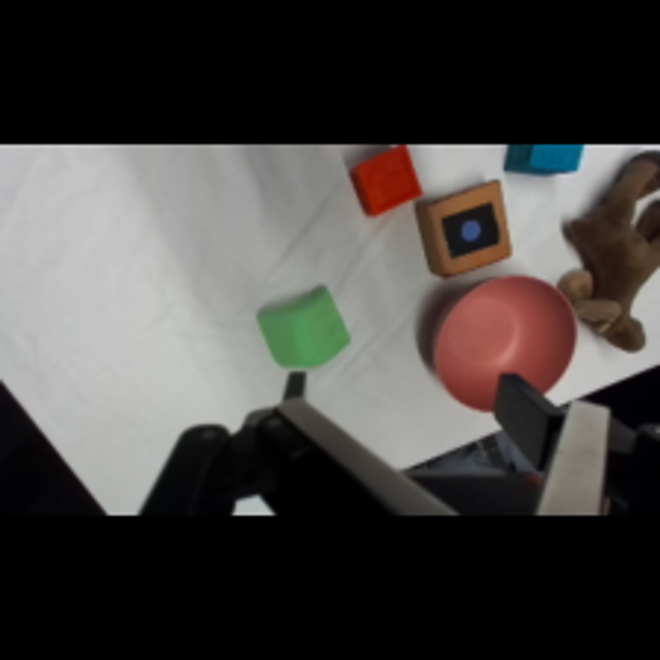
Width across the green triangle, please. (in centimeters) Reply in plain English.
That'd be about 10.1 cm.

From where this photo was taken, how far away is the green triangle? (in centimeters) Reply in plain English.
It's about 42.2 cm away.

What distance is the brown plush toy from the camera at? (in centimeters) Reply in plain English.
Roughly 42.1 cm.

